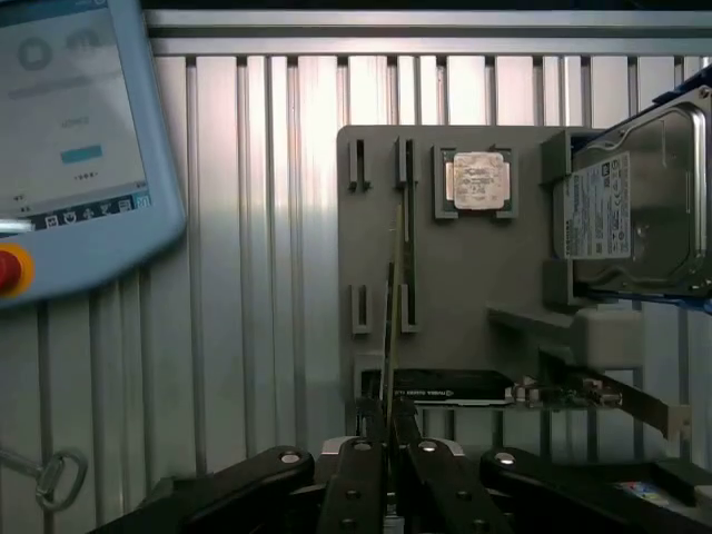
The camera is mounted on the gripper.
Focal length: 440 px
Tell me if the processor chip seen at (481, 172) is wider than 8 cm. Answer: No.
